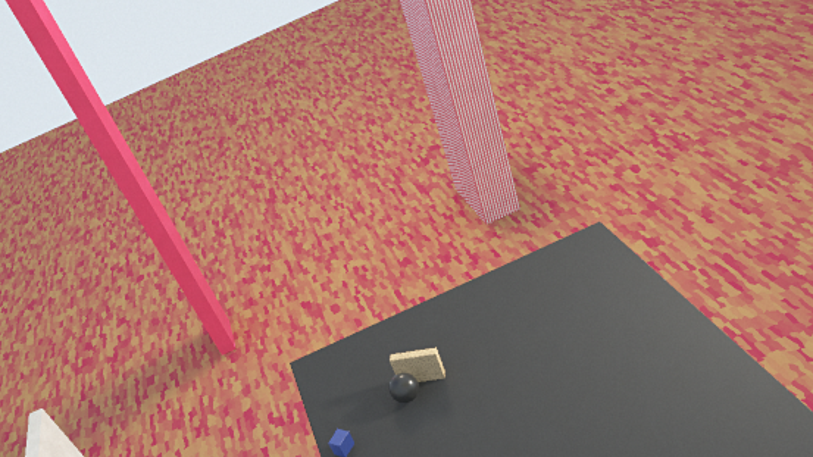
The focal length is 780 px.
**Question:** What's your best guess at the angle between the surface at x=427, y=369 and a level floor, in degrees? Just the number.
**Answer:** 90

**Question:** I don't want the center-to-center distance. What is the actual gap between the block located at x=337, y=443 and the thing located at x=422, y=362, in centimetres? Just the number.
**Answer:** 10.7

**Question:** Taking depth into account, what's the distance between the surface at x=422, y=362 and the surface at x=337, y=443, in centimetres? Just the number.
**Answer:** 15.5

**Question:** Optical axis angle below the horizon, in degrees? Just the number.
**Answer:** 34

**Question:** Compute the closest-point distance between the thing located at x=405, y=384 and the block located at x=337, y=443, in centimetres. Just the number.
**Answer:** 7.5

